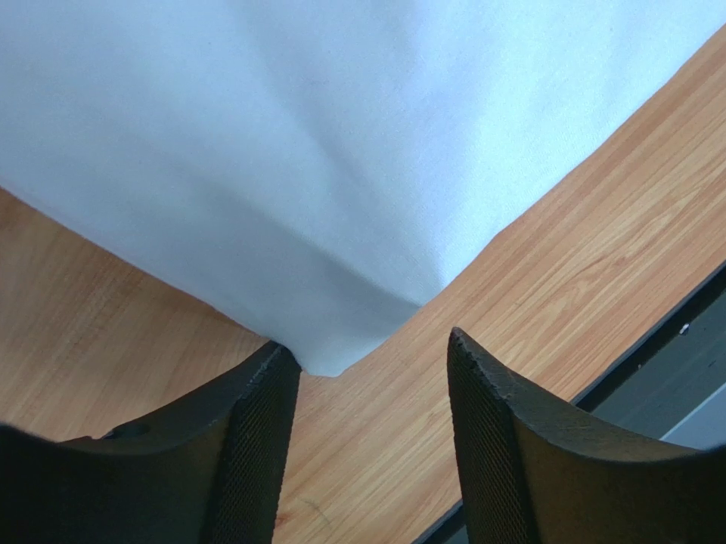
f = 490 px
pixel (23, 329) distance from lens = 5 in
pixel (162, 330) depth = 5 in
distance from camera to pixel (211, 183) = 4 in
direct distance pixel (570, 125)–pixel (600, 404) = 8 in
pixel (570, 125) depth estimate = 5 in
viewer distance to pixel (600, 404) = 11 in
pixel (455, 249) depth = 5 in
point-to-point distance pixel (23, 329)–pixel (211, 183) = 2 in
